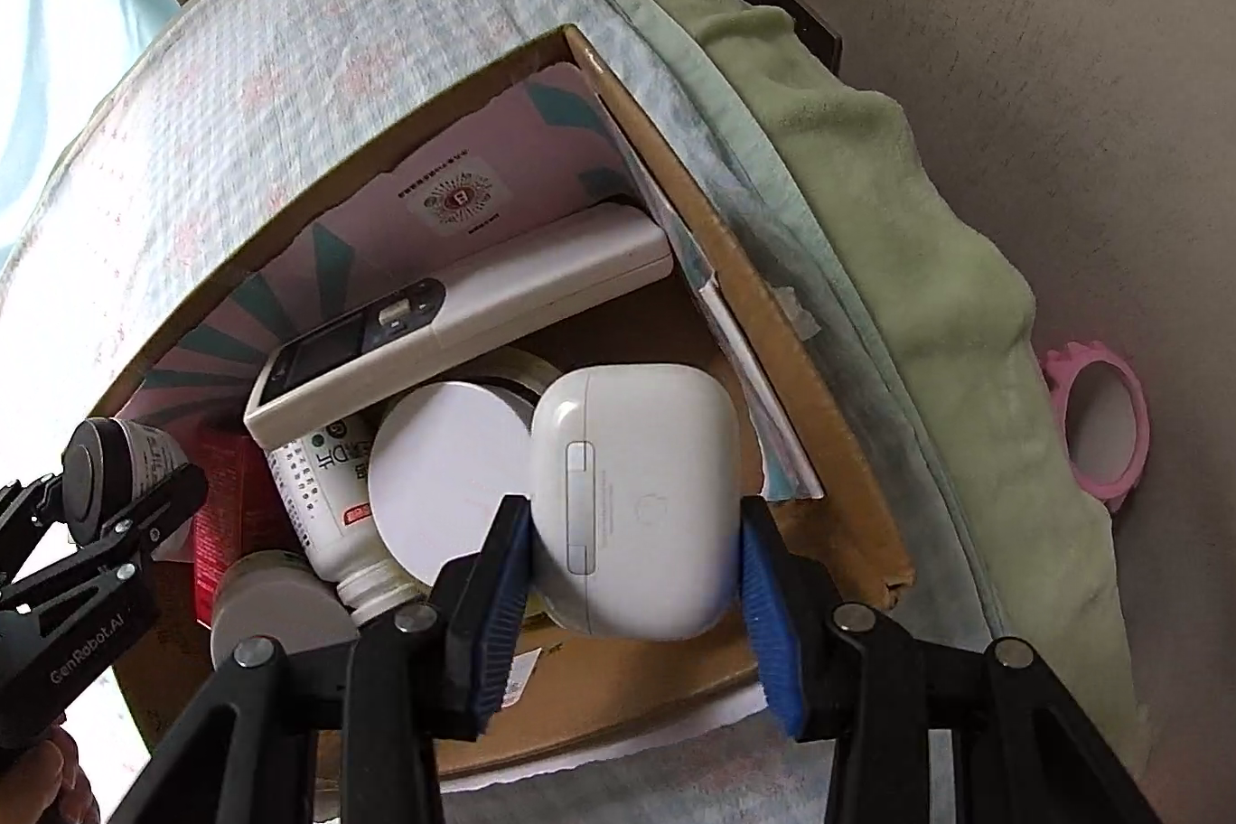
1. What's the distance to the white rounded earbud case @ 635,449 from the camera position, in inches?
About 4 in
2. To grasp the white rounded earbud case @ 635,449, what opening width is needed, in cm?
About 4 cm
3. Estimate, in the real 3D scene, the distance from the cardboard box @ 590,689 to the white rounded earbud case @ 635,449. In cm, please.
About 7 cm
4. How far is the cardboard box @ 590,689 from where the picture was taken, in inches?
About 5 in
